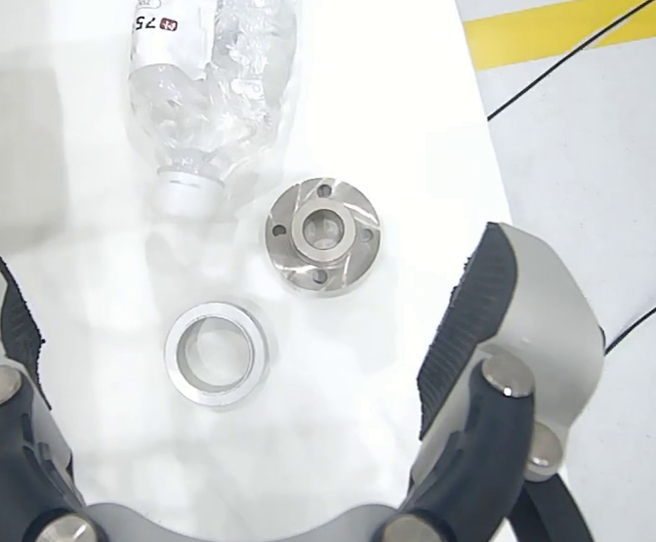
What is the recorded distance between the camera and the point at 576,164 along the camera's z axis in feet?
2.860

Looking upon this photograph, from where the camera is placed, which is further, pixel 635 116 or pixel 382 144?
pixel 635 116

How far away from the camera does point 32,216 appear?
9.56 inches

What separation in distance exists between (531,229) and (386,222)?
69.8 cm

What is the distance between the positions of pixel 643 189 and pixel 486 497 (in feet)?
3.194

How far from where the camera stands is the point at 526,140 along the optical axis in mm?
872

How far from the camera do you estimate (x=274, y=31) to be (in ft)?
0.691

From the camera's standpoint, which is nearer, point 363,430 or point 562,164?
point 363,430

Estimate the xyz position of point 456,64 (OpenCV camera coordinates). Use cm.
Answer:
(6.7, -10.3, 24.4)

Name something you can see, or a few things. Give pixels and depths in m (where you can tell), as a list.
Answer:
- metal ring [218,353]
- crushed plastic bottle [218,18]: 0.199 m
- metal flange [324,234]: 0.241 m

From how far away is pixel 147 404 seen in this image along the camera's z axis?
0.795 feet

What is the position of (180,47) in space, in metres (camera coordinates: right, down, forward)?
(-0.064, -0.095, 0.194)

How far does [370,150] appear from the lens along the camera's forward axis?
24.4cm

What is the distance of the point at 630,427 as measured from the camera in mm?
850

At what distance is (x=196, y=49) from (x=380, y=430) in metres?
0.196

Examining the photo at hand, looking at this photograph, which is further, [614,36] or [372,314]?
[614,36]

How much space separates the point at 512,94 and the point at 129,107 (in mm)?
808

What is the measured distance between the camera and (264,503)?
0.241 m
